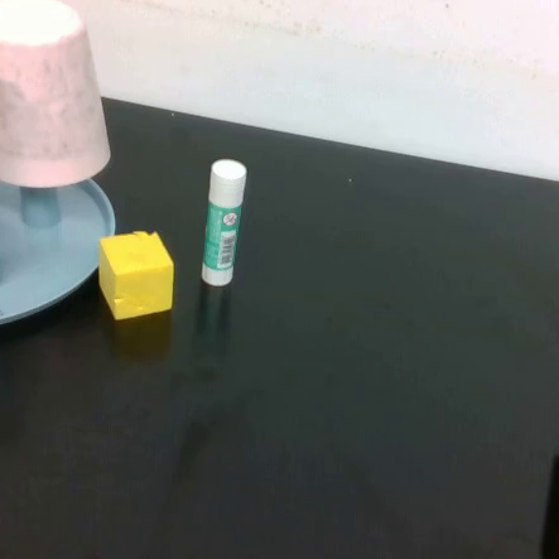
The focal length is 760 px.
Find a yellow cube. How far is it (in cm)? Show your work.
Position in the image: (136, 269)
Edge pixels: (129, 234), (145, 315)
Size in the image = √((145 − 129)² + (315 − 234)²) = 83 px
Physical size ≈ 4.1 cm
Distance from the camera = focal length × physical size / size in the image = 760 × 4.1 / 83 = 37.5 cm
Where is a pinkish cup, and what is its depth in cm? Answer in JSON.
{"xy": [42, 135], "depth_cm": 35.5}
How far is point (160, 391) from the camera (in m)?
0.351
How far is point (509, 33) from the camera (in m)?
0.497
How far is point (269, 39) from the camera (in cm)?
50.9
